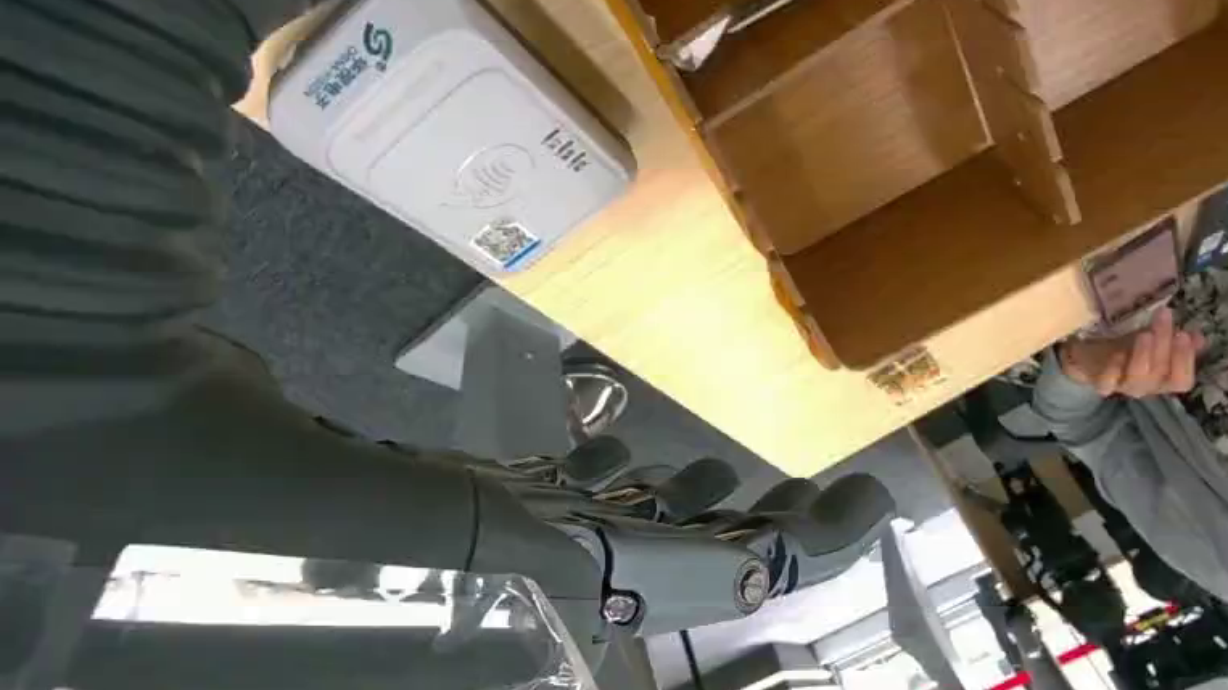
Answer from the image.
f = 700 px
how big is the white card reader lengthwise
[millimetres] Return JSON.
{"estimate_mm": 121}

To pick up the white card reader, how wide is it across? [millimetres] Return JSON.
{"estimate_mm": 84}

